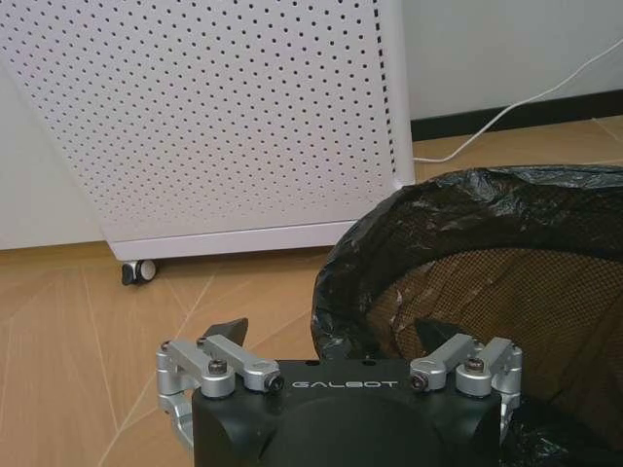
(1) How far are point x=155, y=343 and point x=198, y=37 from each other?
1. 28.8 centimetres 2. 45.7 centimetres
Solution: 2. 45.7 centimetres
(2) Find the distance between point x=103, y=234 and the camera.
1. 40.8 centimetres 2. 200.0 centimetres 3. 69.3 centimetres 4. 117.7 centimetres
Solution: 3. 69.3 centimetres
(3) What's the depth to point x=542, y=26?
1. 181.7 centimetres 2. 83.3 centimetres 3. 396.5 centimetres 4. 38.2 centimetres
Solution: 2. 83.3 centimetres
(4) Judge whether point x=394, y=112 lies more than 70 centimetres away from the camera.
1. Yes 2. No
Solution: 2. No
